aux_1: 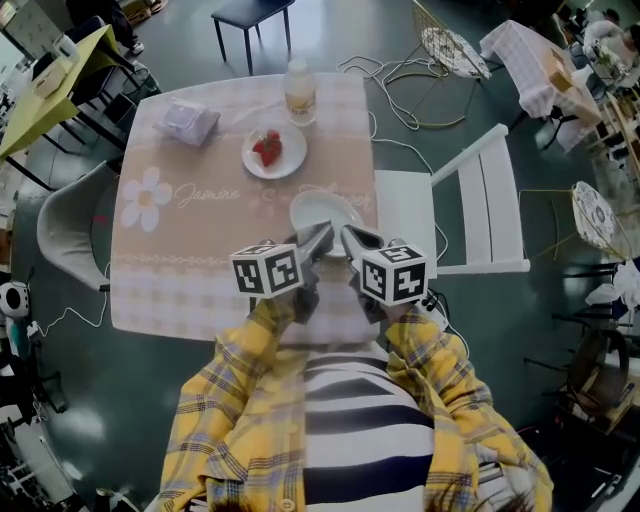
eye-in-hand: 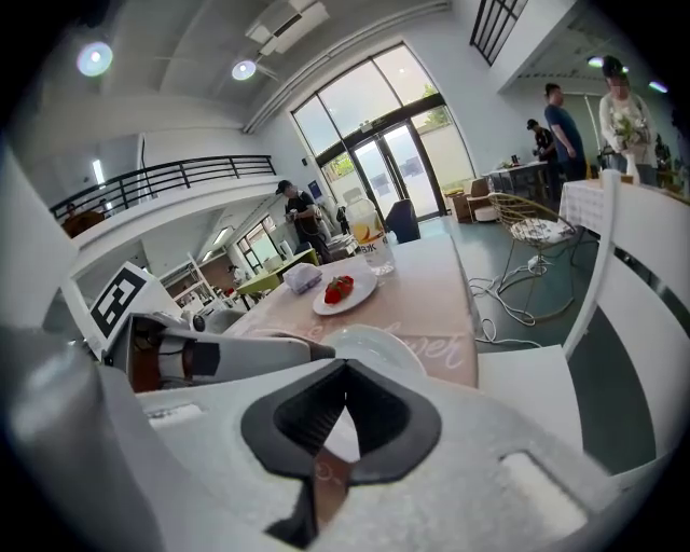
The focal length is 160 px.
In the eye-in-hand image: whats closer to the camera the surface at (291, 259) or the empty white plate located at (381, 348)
The empty white plate located at (381, 348).
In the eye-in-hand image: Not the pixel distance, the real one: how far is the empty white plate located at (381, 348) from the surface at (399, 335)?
0.03 meters.
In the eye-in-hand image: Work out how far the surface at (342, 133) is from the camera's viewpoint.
3.34 meters.
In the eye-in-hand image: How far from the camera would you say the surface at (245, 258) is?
5.45 meters.
